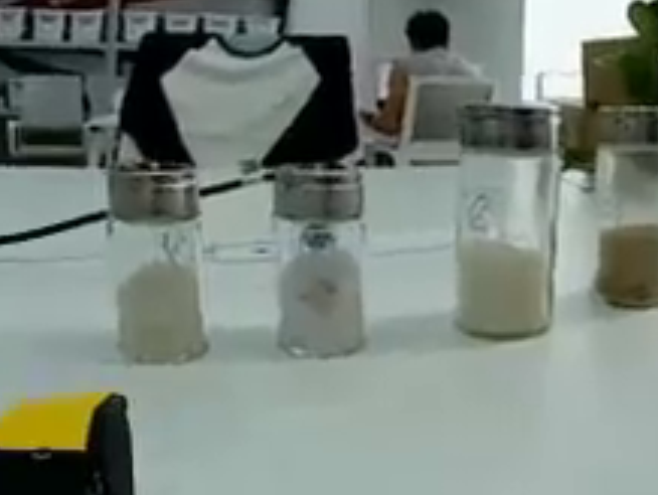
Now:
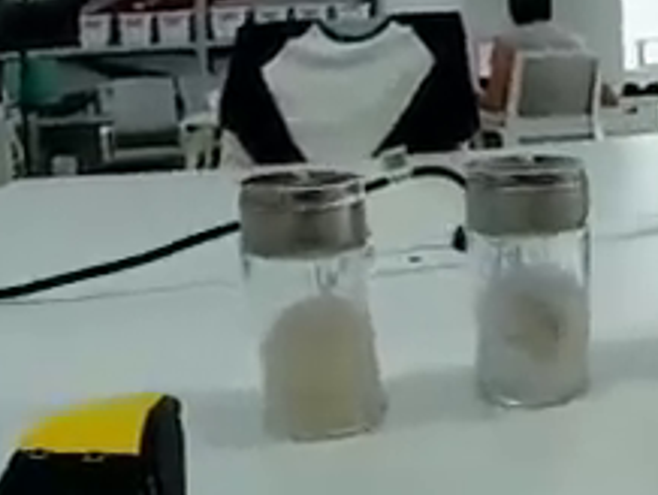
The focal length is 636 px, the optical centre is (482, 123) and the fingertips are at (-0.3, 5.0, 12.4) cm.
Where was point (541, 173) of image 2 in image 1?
[333, 177]
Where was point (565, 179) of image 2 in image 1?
[349, 180]
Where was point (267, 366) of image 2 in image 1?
[120, 310]
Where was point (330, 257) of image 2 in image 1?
[169, 226]
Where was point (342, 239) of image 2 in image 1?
[179, 213]
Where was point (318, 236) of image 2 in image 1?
[161, 209]
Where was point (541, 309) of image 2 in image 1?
[323, 278]
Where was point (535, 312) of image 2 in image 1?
[319, 279]
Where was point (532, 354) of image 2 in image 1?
[317, 311]
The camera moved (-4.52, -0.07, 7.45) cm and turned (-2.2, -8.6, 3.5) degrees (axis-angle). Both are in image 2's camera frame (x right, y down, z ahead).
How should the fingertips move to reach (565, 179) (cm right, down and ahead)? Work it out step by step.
Match in image 1: (349, 180)
Lens distortion: small
With the camera's turn undone = (349, 180) rotated by (2.2, 8.6, -3.5) degrees = (449, 160)
Shift in x = 449 - 565 = -116 px
Pixels from centre = 449 - 482 = -33 px
Depth = (focal length * move right - pixels from centre * move ahead) / shift = (636 * (-4.52) - (-33) * 7.45) / (-116) = (-2874.72 - (-245.85)) / (-116) = -2628.87 / (-116) = 22.7 cm
Right of the camera = (x - centre x) * depth / focal length = (565 - 482) * 22.7 / 636 = 3.0 cm
Down from the camera = (y - centre y) * depth / focal length = (179 - 123) * 22.7 / 636 = 2.0 cm
Offset = (right, down, depth) - fingertips = (3.0, 2.0, 22.7) - (-0.3, 5.0, 12.4) = (3.3, -3.0, 10.3) cm
Between the fingers? no
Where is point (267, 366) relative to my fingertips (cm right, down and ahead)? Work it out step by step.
Match in image 1: (120, 310)
Lens distortion: too large to triangulate
Depth ≈ 19.4 cm
Right of the camera ≈ -7.2 cm
Down from the camera ≈ 8.2 cm
Offset = (right, down, depth) - fingertips = (-7.2, 8.2, 19.4) - (-0.3, 5.0, 12.4) = (-6.9, 3.2, 7.0) cm
Between the fingers? no
